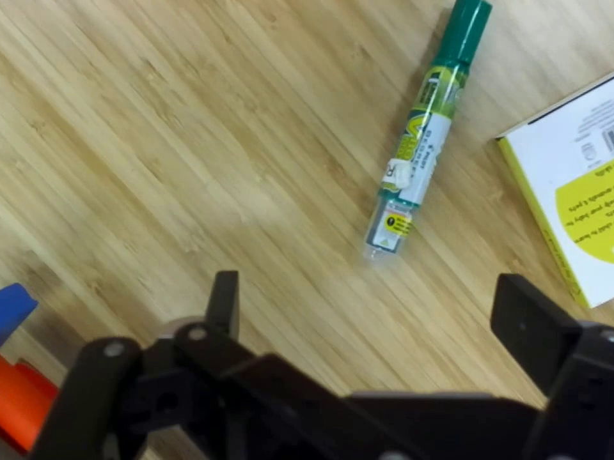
In this photo, of the point at column 559, row 384 and the point at column 421, row 162, the more distant one is the point at column 421, row 162.
In this photo, of the point at column 11, row 61 and the point at column 523, row 347, the more distant one is the point at column 11, row 61.
In this photo, of the point at column 272, row 64 and the point at column 493, row 329, the more distant one is the point at column 272, row 64.
